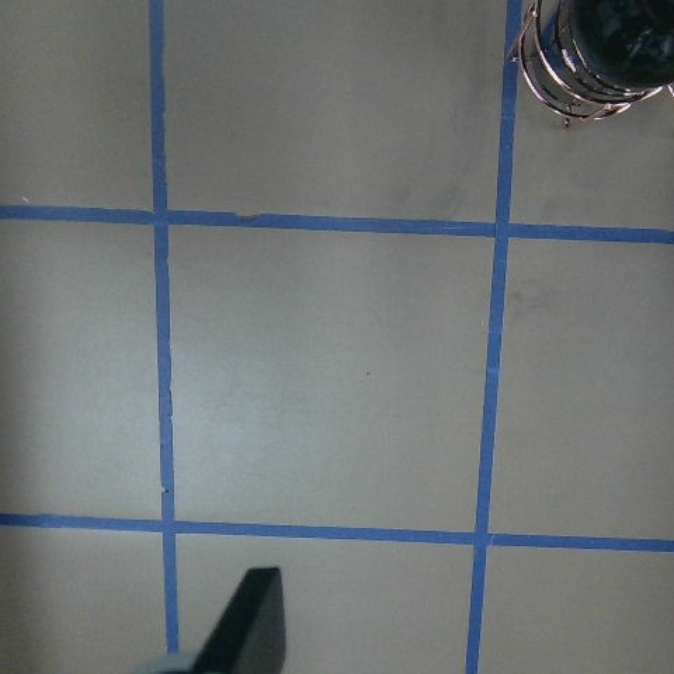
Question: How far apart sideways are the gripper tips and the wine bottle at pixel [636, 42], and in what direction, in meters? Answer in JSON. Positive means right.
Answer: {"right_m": 0.08}

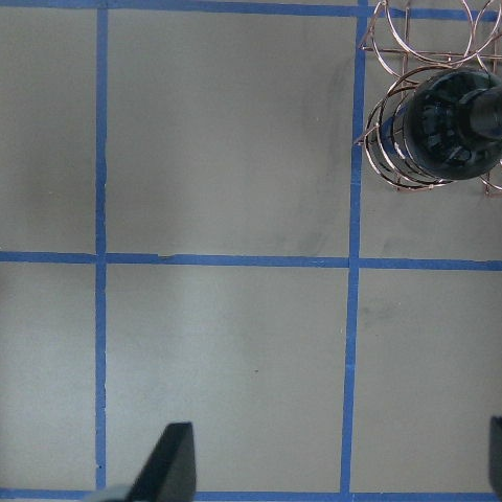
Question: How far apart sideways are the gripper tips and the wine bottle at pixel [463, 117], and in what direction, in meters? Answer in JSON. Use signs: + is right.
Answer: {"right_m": 0.08}

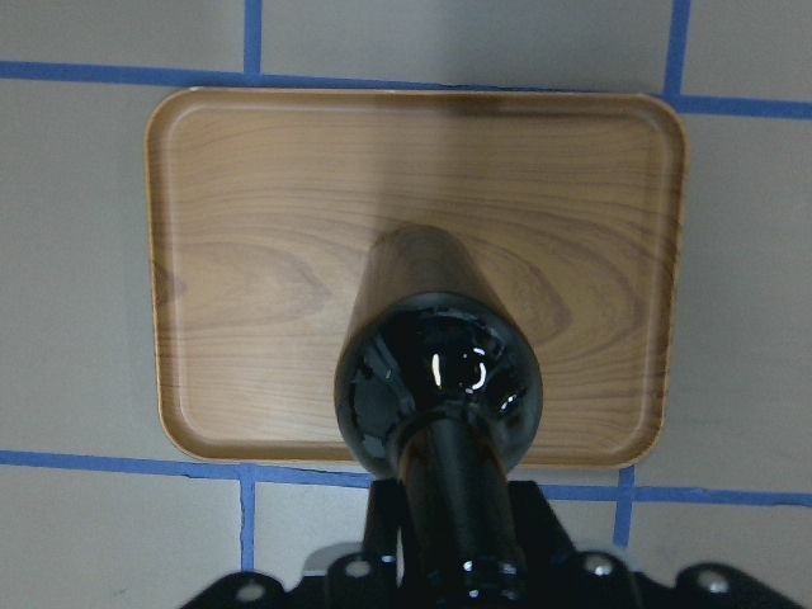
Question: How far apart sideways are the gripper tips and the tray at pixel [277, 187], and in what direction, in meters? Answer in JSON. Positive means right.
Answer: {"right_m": -0.09}

